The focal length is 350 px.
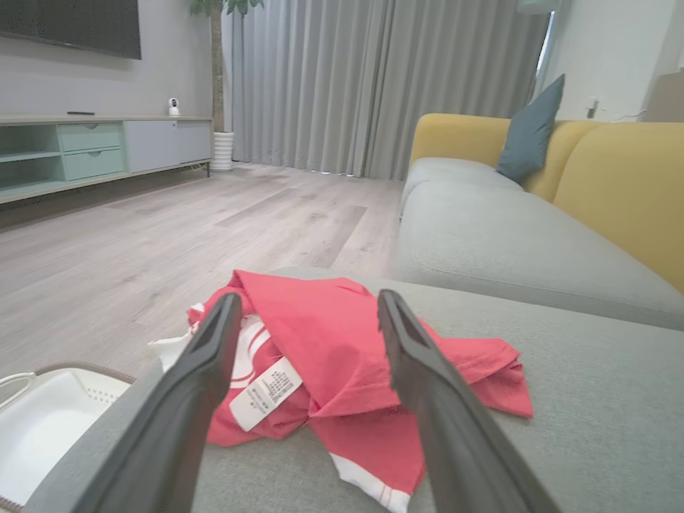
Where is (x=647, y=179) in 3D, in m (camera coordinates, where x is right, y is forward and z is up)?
(0.821, 0.994, 0.208)

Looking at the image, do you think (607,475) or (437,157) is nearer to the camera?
(607,475)

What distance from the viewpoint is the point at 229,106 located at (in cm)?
395.8

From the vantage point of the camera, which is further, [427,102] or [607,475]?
[427,102]

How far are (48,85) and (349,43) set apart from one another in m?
2.697

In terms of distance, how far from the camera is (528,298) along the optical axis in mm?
685

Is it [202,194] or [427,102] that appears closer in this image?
[202,194]

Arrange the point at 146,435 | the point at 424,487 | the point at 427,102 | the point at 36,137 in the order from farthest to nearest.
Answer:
the point at 427,102, the point at 36,137, the point at 424,487, the point at 146,435

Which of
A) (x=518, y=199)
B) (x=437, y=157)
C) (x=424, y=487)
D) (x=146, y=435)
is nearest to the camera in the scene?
(x=146, y=435)

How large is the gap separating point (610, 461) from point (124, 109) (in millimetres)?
3119

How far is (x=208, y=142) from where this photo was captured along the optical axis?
116.92 inches

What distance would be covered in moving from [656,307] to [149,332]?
117.6 cm

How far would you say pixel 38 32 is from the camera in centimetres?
168.7

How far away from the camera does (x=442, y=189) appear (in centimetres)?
140.3

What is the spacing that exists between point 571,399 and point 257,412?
0.279 m

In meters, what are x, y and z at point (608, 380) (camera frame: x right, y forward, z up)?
(0.262, 0.353, -0.123)

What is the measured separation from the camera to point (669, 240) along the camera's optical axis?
0.854 m

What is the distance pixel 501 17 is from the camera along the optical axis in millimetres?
3261

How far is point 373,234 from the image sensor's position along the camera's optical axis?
6.526 feet

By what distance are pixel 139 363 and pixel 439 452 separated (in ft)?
3.195

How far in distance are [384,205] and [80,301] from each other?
6.878ft

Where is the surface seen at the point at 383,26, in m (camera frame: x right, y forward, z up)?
(0.397, 3.458, 2.225)

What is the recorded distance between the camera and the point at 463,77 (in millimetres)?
3469
